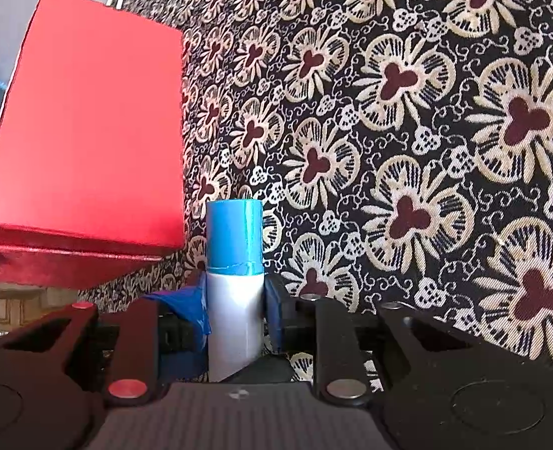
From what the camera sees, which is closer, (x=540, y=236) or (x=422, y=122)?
(x=540, y=236)

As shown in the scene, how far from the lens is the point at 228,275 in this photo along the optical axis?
0.127 metres

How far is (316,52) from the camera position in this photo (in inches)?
6.18

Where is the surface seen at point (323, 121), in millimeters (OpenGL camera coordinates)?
(20, 42, -150)

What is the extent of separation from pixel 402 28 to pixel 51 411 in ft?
0.505

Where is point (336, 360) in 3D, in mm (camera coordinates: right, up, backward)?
(12, -26, -69)

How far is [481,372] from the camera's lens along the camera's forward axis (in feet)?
0.194

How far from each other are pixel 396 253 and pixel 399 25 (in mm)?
85

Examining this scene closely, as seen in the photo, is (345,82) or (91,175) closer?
(345,82)

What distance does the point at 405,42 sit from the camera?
0.398 ft

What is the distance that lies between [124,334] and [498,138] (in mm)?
112

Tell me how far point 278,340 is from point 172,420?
49 millimetres

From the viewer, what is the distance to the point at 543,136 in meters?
0.084

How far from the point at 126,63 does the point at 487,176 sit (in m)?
0.243

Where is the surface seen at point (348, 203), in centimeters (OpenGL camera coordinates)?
(2.7, 0.8, -13.9)

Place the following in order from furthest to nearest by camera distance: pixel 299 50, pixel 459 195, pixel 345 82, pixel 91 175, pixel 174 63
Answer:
pixel 174 63 > pixel 91 175 > pixel 299 50 > pixel 345 82 > pixel 459 195

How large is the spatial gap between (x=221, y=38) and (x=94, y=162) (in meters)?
0.117

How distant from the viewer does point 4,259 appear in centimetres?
21.5

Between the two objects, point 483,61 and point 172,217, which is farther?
point 172,217

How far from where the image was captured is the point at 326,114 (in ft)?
0.489

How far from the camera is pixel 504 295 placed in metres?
0.091

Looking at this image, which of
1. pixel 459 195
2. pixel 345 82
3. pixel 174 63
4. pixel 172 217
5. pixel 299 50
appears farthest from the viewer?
pixel 174 63

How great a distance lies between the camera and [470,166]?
0.336 feet
